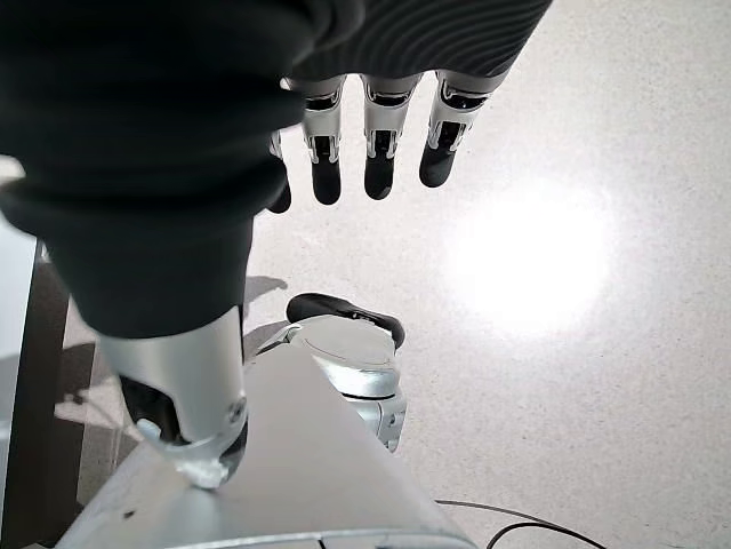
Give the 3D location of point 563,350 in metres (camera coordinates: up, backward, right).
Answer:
(-0.123, -0.589, 0.342)

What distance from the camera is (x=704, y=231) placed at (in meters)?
0.57

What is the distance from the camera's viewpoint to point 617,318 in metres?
0.58

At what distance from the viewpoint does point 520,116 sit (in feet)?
1.98

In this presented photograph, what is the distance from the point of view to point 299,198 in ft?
2.15

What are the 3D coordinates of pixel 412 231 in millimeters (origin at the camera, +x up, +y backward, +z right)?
(81, -630, 96)

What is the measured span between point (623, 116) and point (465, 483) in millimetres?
669

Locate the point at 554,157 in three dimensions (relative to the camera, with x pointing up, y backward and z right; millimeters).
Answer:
(203, -597, 332)

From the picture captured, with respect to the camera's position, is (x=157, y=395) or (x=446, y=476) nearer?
(x=157, y=395)

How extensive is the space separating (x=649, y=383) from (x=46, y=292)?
988 millimetres

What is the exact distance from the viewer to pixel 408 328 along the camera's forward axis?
62.4 centimetres

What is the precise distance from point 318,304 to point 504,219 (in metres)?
0.35

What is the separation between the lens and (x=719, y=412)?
55.1 cm

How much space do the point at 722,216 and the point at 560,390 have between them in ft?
1.26

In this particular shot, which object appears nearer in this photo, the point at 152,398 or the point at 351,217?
the point at 152,398

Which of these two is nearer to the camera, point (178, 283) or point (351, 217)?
point (178, 283)

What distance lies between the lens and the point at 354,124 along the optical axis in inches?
25.49

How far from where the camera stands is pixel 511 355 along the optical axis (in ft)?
1.97

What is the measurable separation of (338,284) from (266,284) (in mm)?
140

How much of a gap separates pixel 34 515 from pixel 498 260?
916 mm

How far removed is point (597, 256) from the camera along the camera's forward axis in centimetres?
59.0
